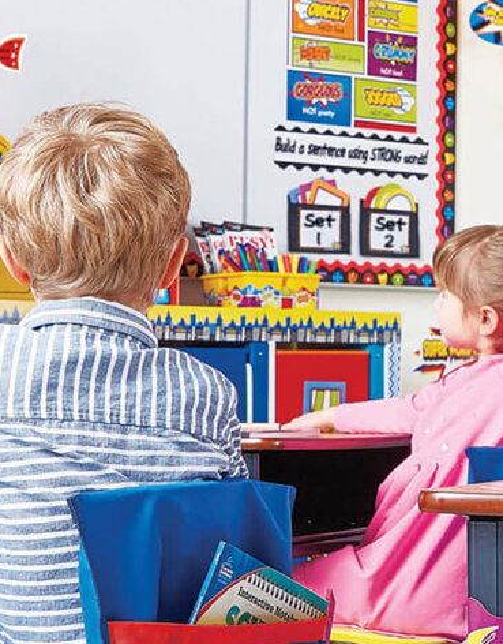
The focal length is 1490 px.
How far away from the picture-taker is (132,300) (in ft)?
4.43

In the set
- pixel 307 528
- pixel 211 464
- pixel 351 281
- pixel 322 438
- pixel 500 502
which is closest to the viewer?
pixel 500 502

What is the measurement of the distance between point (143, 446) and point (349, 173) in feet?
11.5

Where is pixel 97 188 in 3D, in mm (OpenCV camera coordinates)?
(-134, -116, 1303)

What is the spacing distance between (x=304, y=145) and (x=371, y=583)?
2.69m

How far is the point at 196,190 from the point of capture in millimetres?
4396

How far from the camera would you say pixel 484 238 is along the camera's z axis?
89.9 inches

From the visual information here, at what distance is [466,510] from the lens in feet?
3.66

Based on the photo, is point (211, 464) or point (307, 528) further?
point (307, 528)

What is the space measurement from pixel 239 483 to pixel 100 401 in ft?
0.45

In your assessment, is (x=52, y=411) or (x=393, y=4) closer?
(x=52, y=411)

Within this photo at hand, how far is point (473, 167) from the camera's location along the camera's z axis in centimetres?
501

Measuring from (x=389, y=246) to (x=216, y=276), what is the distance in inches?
34.2

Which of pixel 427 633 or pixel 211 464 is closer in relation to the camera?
pixel 211 464

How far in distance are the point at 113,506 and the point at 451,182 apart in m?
3.93

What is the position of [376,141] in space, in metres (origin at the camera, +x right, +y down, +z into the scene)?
(0.39, -0.57, 4.79)

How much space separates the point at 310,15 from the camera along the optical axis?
15.3 ft

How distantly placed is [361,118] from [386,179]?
0.69 ft

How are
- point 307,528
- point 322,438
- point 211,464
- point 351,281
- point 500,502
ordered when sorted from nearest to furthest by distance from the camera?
point 500,502 < point 211,464 < point 322,438 < point 307,528 < point 351,281

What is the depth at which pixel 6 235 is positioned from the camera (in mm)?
1343

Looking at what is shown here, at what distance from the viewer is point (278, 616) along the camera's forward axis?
4.15ft

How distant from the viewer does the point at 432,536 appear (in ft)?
6.79

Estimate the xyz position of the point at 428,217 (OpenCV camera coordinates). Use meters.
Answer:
(0.57, -0.33, 4.89)
